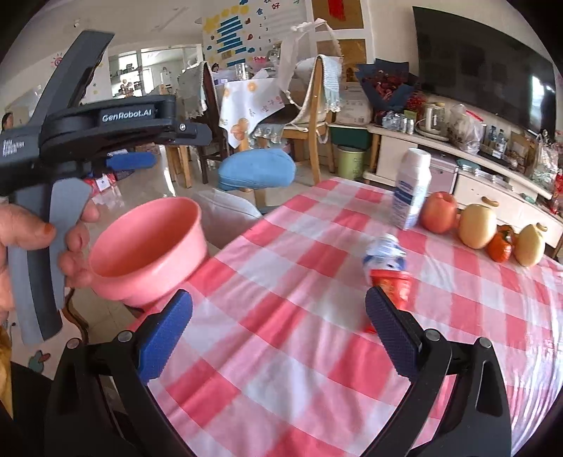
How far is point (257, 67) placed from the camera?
45.99 inches

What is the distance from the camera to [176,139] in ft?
0.413

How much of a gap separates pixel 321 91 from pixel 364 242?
112.7 centimetres

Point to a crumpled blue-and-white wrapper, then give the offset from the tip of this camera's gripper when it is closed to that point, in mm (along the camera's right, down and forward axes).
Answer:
(384, 251), offset (136, -7, 126)

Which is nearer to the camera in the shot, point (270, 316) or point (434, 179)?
point (270, 316)

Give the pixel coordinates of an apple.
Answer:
(438, 213)

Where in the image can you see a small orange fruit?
[500,246]

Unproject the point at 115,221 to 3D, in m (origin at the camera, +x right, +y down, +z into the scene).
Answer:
(-0.303, -0.015, 0.319)

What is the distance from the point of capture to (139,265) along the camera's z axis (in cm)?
35.4

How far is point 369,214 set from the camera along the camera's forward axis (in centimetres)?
37.0

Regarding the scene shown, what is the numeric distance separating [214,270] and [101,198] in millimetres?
2609

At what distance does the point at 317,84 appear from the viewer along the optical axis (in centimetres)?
102.9

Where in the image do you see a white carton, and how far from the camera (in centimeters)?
[410, 190], 28.7 centimeters

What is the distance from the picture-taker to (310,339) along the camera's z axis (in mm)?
196

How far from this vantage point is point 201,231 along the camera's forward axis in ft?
1.011

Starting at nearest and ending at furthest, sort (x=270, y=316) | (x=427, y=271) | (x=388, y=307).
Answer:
1. (x=388, y=307)
2. (x=270, y=316)
3. (x=427, y=271)

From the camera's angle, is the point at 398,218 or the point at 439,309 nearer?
the point at 439,309

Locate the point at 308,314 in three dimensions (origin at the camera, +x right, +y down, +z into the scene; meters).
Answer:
(0.033, 0.093, 0.221)

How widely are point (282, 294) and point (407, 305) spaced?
154mm

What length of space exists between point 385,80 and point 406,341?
1525 millimetres

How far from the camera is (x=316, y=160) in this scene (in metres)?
1.336

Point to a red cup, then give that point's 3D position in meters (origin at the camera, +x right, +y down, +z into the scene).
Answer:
(391, 285), at (0.120, 0.060, 0.201)
